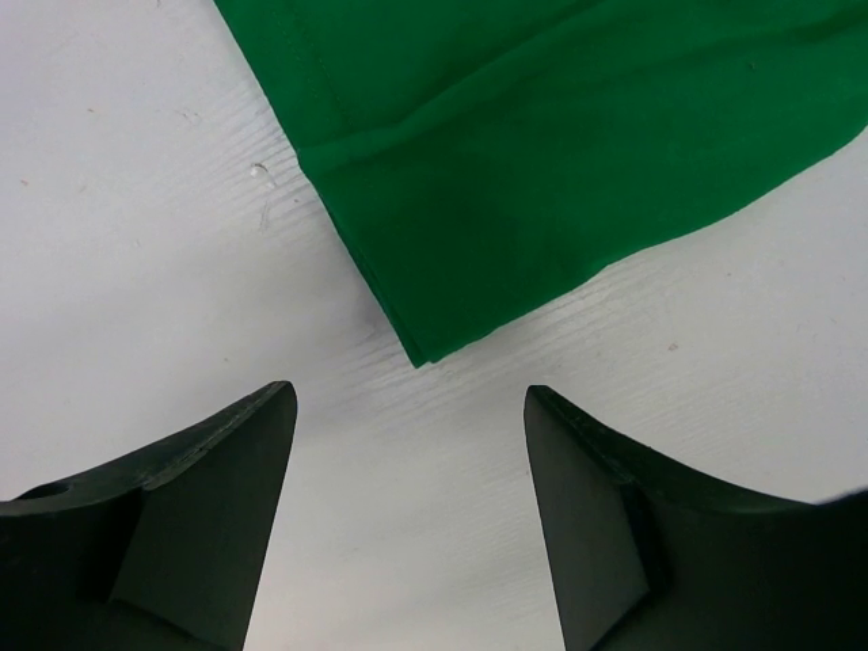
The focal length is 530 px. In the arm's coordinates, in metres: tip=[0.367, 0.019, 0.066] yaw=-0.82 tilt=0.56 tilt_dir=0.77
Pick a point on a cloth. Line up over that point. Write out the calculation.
Cloth: pixel (495, 149)
Where the gripper would land: (414, 347)
Error right in the image ≈ 0.026 m
Error up in the image ≈ 0.066 m
Image right, in the arm's axes = (cos(yaw), sin(yaw)) = (cos(-0.82), sin(-0.82)) = (0.682, -0.731)
Image up, in the arm's axes = (-sin(yaw), cos(yaw)) = (0.731, 0.682)
Move = error right × image right + error up × image up = 0.026 × (0.682, -0.731) + 0.066 × (0.731, 0.682) = (0.066, 0.026) m
Target = tip + move = (0.367, 0.019) + (0.066, 0.026) = (0.433, 0.045) m
Distance to move = √(0.066² + 0.026²) = 0.071 m
Already lined up (within 0.02 m)? 0.071 ≥ 0.02, so no
